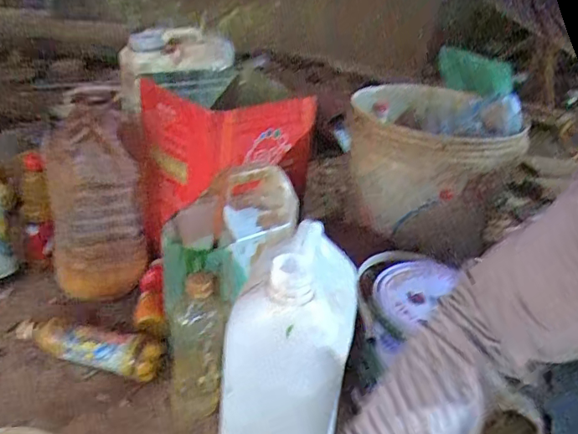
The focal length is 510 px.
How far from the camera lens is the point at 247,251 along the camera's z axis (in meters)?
0.663

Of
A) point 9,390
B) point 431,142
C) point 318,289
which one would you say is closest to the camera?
point 318,289

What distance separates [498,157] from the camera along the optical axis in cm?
80.6

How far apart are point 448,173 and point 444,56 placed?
100.6 cm

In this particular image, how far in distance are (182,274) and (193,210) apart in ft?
0.443

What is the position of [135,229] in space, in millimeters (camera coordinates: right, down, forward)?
(-254, 20, 836)

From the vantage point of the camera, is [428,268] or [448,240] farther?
[448,240]

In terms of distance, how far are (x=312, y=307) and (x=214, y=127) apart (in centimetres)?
39.0

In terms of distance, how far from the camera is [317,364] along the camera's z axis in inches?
18.91

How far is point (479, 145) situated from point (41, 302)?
748 mm

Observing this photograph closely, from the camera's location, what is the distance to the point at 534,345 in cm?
34.4

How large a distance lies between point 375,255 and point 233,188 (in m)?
0.227

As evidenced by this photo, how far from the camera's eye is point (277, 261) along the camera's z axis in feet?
1.544

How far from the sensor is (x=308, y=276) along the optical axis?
1.559 feet

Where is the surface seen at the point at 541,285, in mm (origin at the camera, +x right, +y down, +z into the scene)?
(159, 43, 319)

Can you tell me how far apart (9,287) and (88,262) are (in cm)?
17.6

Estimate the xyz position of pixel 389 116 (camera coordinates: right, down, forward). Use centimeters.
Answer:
(18.2, -18.4, 92.0)

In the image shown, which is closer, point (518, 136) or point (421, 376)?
point (421, 376)

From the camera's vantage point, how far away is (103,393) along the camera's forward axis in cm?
70.5

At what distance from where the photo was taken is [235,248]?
65.5cm

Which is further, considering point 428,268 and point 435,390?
point 428,268

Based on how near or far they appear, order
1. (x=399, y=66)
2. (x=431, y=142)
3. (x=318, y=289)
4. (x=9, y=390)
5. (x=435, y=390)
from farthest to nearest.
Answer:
(x=399, y=66), (x=431, y=142), (x=9, y=390), (x=318, y=289), (x=435, y=390)

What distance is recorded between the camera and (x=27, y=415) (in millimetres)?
645
